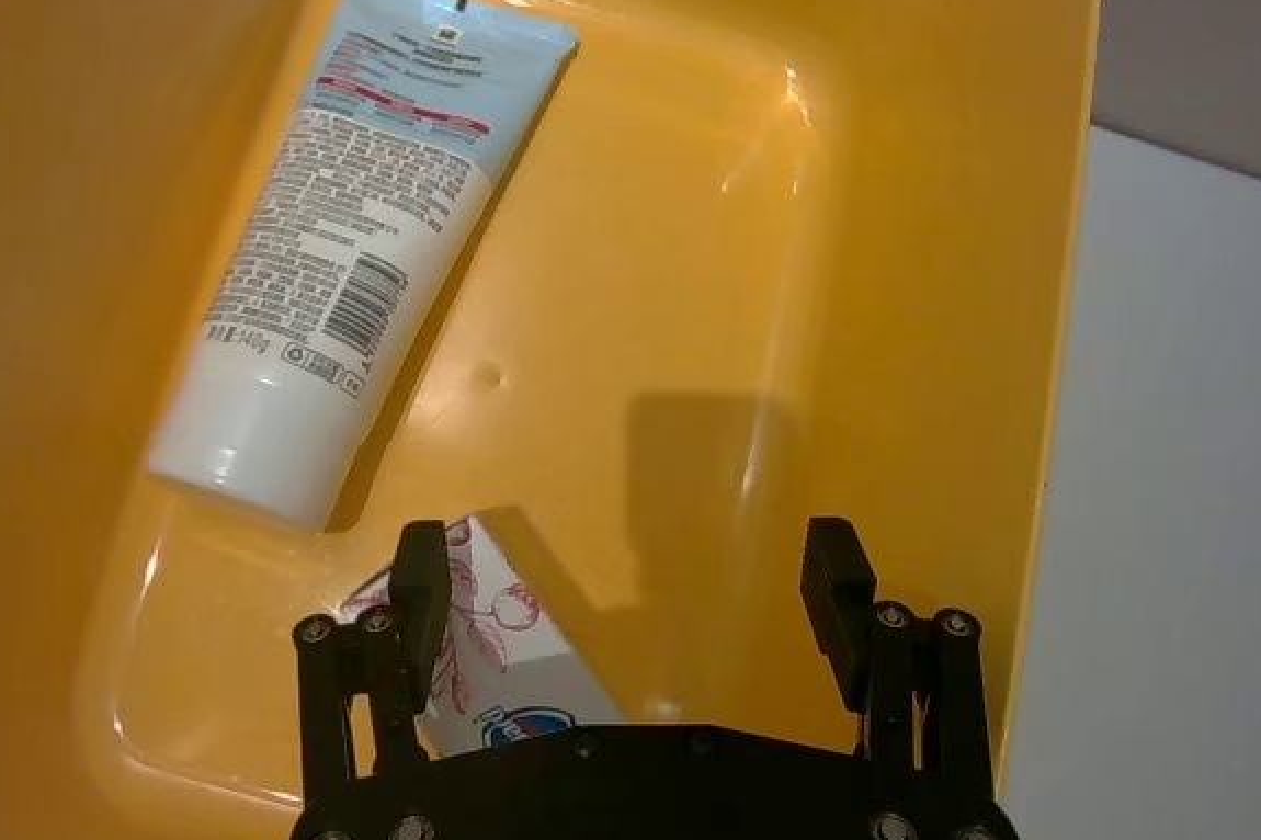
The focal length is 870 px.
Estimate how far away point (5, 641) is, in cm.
20.0
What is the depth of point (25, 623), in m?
0.207
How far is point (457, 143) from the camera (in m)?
0.254
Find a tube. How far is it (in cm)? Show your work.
Pixel: (430, 80)
Edge pixels: (258, 206), (442, 283)
Span in the image = sqrt((442 - 258)^2 + (283 - 206)^2) = 199 px
Real span ≈ 5.4 cm
Distance from the camera = focal length * real span / span in the image = 870 * 5.4 / 199 = 23.6 cm
